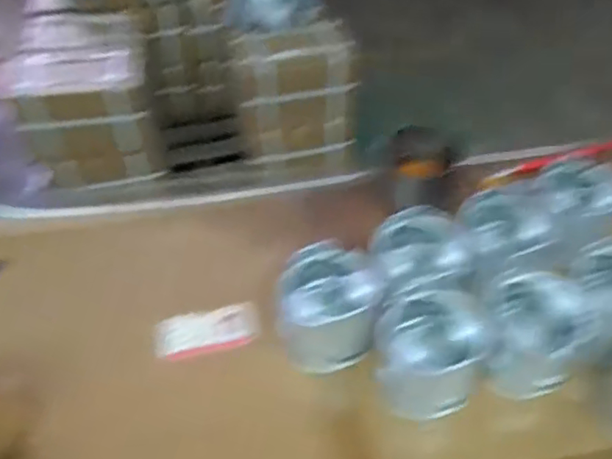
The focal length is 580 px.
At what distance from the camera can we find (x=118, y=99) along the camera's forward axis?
1.533 meters

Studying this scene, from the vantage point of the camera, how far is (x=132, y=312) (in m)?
0.774

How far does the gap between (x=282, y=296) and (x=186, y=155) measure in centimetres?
193.9

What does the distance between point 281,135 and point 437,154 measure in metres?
0.981

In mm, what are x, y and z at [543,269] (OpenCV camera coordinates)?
(242, 41, 584)

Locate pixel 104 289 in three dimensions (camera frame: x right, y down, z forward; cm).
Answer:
(-26.2, 7.8, 76.3)

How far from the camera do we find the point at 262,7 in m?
1.622

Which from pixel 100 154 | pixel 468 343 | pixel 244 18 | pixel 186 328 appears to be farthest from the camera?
pixel 244 18

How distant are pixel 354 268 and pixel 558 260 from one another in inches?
8.24

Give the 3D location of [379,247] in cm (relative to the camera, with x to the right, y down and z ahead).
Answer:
(7.7, 1.9, 60.3)

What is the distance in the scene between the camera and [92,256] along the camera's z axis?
75.3 centimetres

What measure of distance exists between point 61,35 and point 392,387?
1.415 m

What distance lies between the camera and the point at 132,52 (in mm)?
1555

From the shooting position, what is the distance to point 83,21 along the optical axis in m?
1.585

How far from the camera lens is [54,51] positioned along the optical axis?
1547 millimetres

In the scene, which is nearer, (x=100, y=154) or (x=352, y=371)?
(x=352, y=371)

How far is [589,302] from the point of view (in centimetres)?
56.6

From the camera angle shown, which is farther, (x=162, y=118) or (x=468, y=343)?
(x=162, y=118)

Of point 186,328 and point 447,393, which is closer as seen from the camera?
point 447,393

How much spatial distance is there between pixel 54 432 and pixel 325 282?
0.294 metres

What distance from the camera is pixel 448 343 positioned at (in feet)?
1.808

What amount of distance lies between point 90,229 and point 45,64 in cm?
102.1

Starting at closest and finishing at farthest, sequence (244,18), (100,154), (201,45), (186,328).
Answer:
(186,328), (100,154), (244,18), (201,45)
